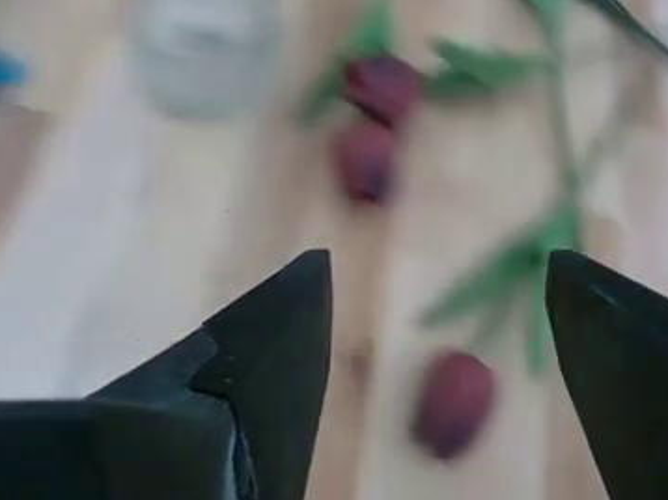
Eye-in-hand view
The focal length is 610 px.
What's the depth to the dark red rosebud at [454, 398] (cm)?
26.6 cm

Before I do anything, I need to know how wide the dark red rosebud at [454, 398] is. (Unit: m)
0.032 m

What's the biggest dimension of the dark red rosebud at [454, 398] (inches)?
1.8 in

